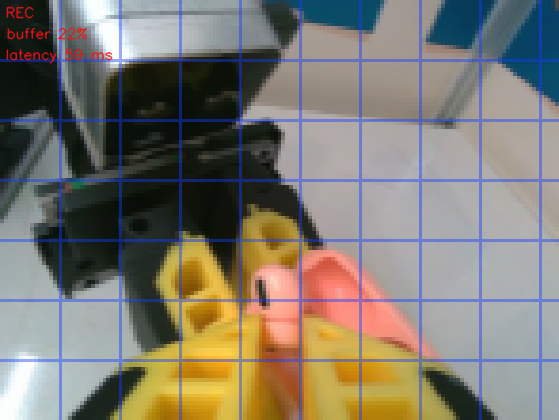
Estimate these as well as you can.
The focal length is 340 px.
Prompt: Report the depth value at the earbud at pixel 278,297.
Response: 86mm

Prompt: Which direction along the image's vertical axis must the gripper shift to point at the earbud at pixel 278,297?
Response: Up

